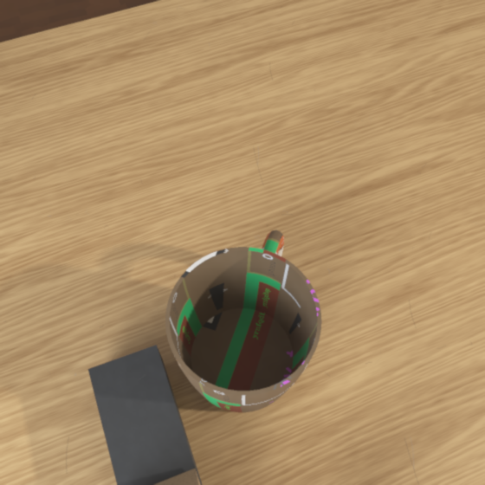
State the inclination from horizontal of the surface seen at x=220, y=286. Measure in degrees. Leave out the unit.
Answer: 85
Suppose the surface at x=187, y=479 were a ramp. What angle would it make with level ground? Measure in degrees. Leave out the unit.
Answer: 62
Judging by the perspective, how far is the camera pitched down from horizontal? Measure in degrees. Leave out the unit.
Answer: 62
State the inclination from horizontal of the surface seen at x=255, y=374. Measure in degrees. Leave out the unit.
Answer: 0
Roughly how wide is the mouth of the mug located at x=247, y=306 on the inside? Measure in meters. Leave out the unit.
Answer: 0.076
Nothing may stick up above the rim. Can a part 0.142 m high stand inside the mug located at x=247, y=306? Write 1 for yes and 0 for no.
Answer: 0
